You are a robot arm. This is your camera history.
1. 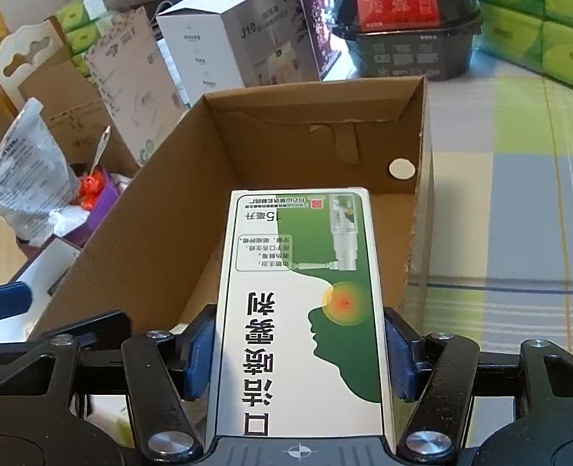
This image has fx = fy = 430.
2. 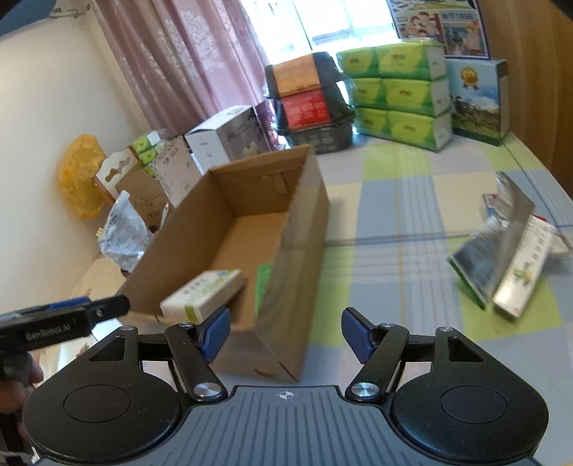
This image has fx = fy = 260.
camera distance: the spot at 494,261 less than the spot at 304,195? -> yes
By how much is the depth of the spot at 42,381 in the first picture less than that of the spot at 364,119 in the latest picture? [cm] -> 55.5cm
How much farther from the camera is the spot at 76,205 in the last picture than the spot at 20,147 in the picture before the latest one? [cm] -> 24.5cm
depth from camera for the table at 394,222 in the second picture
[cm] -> 40.8cm
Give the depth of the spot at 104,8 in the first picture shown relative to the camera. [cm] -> 117.2cm
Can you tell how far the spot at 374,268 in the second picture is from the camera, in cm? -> 35.8cm
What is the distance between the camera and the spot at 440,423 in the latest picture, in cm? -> 4.0cm
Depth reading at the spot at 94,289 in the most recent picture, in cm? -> 111.3cm
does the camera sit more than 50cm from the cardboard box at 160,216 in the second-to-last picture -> no
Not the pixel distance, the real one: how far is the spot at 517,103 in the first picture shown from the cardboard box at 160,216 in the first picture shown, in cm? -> 43.4cm
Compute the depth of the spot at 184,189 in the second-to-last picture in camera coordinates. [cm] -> 37.2cm
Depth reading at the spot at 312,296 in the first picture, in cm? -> 11.6cm
